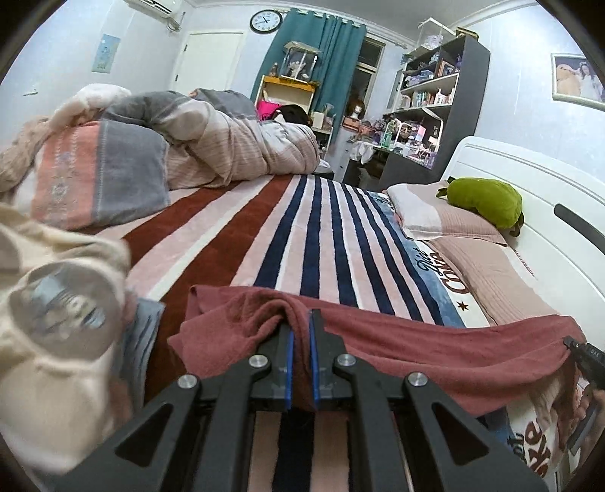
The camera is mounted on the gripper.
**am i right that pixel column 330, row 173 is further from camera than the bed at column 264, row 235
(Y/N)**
Y

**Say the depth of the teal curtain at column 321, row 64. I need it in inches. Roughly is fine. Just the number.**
81

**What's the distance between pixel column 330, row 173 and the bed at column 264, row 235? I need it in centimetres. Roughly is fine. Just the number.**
156

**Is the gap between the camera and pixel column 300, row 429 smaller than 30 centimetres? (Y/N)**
Y

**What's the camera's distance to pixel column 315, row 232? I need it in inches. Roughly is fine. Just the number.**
23

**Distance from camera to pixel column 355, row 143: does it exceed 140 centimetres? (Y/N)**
Y

